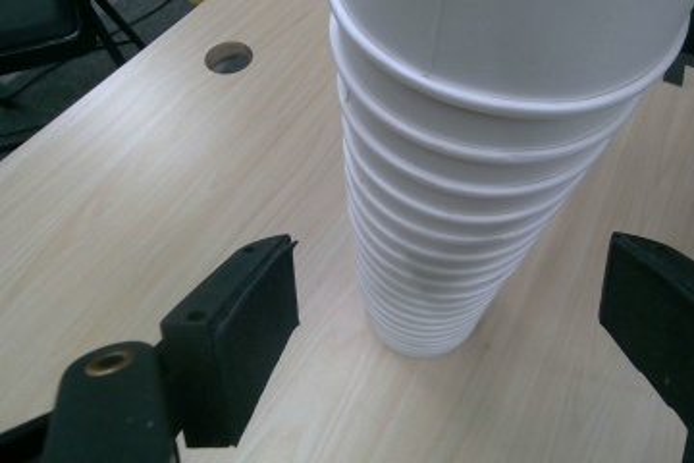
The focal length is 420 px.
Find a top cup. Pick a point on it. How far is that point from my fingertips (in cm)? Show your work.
Where the fingertips would meet: pixel (447, 255), depth: about 11.2 cm
Top cup: pixel (527, 51), depth: about 7.7 cm
Forward = object depth - fingertip depth = 7.7 - 11.2 = -3.5 cm
Right of the fingertips: about 1.2 cm
Down from the fingertips: about -4.0 cm
Distance = sqrt(forward^2 + right^2 + down^2) = sqrt((-3.5)^2 + 1.2^2 + (-4.0)^2) = 5.4 cm
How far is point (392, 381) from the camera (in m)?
0.301
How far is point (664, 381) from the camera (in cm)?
8.1
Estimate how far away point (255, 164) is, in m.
0.379
